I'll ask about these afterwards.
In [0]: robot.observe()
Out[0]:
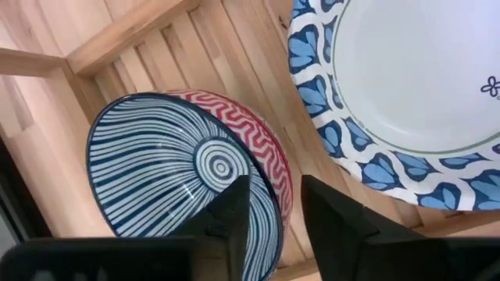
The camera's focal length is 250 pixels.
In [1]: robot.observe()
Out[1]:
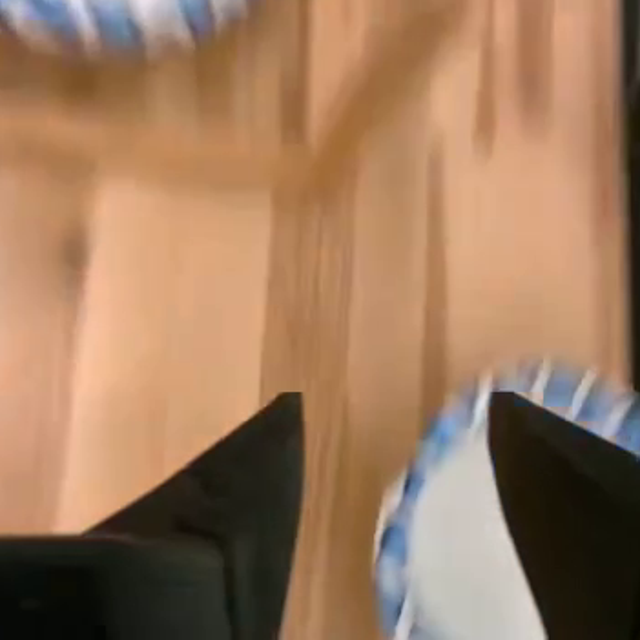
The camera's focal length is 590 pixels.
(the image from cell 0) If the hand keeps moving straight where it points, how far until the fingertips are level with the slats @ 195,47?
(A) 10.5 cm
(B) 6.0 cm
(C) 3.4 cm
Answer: A
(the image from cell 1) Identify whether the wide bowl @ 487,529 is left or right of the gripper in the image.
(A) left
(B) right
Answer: B
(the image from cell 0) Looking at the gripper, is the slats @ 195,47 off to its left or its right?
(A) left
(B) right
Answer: A
